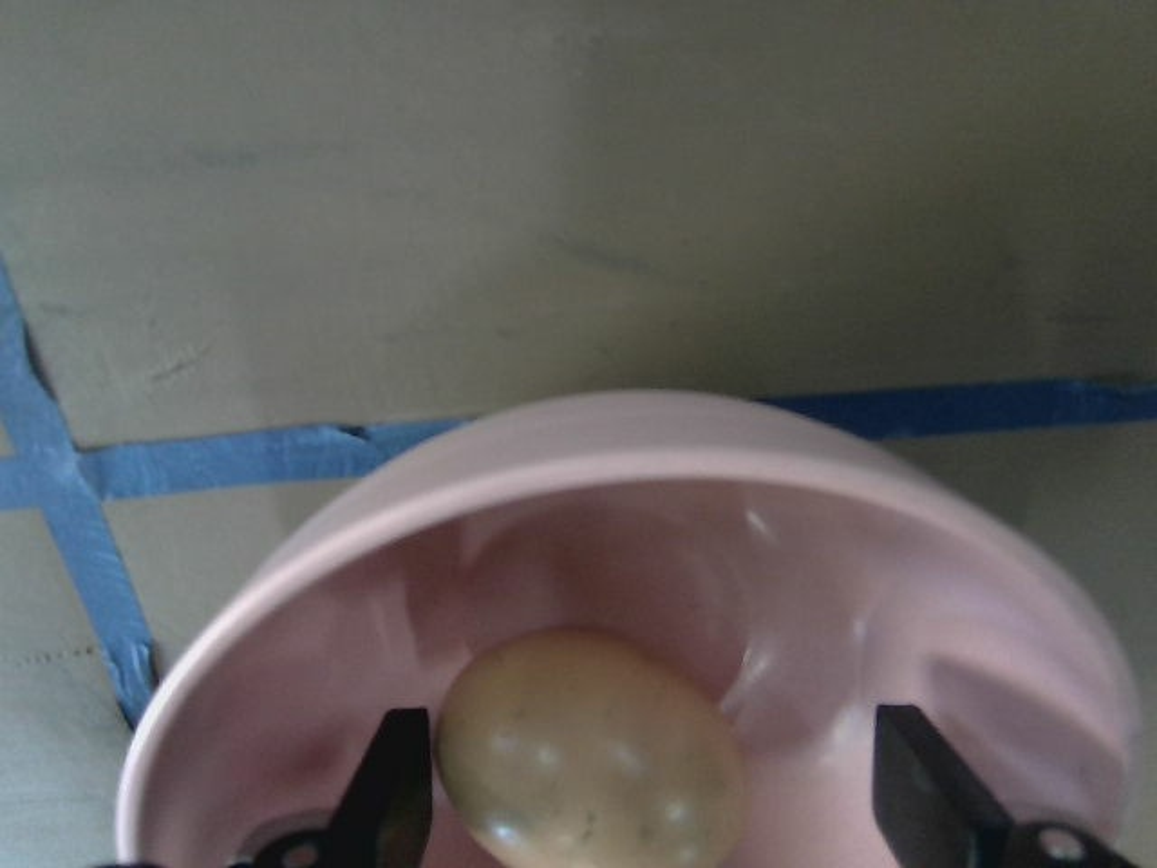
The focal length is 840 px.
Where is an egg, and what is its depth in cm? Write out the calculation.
Pixel: (584, 758)
Endpoints: (436, 748), (738, 748)
Span in the image = 738 - 436 = 302 px
Actual span ≈ 4.9 cm
Distance from the camera = focal length * actual span / span in the image = 840 * 4.9 / 302 = 13.6 cm
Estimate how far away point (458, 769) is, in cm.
12.8
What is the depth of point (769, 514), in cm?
14.0
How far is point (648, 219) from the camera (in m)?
0.127
